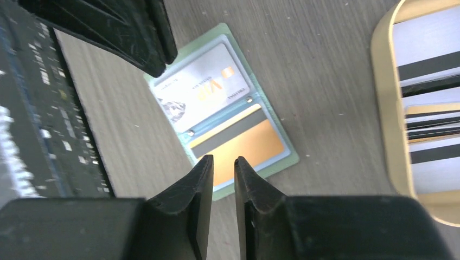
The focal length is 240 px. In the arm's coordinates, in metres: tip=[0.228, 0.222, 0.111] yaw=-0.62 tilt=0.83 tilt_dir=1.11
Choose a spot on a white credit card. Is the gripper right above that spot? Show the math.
White credit card: pixel (206, 85)
Where the gripper would land: (238, 145)
Error right in the image: about -0.031 m
Error up in the image: about 0.060 m
Image right, in the arm's axes = (cos(yaw), sin(yaw)) = (cos(-0.62), sin(-0.62)) = (0.814, -0.581)
Image up, in the arm's axes = (-sin(yaw), cos(yaw)) = (0.581, 0.814)
Move = error right * image right + error up * image up = -0.031 * (0.814, -0.581) + 0.060 * (0.581, 0.814) = (0.010, 0.067) m
Goal = tip + move = (0.228, 0.222) + (0.010, 0.067) = (0.238, 0.289) m
Distance to move = sqrt(0.010^2 + 0.067^2) = 0.068 m
Lined up (within 0.02 m)? 0.068 >= 0.02, so no
